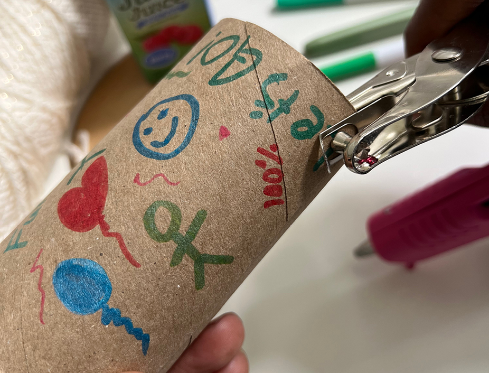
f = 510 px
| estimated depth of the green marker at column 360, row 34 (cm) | 28 |
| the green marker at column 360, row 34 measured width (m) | 0.01 |
